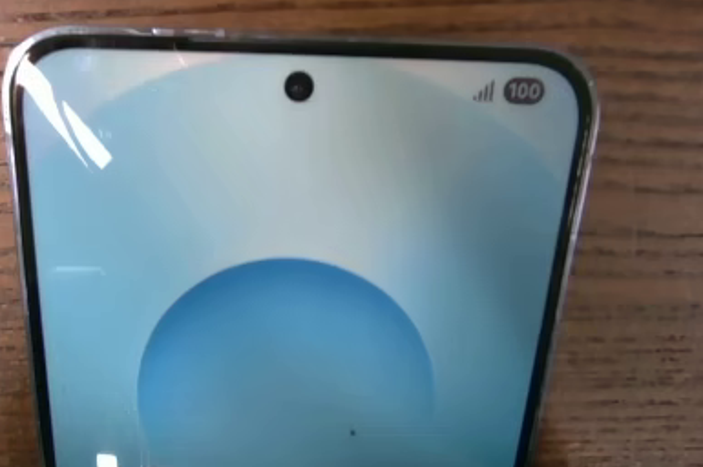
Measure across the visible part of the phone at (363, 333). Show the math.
Actual size ~ 7.7 cm
Edge pixels: (30, 333), (552, 333)
Size in the image = 552 - 30 = 522 px
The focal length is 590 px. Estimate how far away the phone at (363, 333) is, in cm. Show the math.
Distance = focal length * actual size / size in the image = 590 * 7.7 / 522 = 8.7 cm
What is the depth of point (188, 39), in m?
0.076
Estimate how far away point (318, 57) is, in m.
0.076
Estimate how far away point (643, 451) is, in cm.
9.5
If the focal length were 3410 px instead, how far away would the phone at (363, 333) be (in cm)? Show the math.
Distance = focal length * actual size / size in the image = 3410 * 7.7 / 522 = 50.3 cm
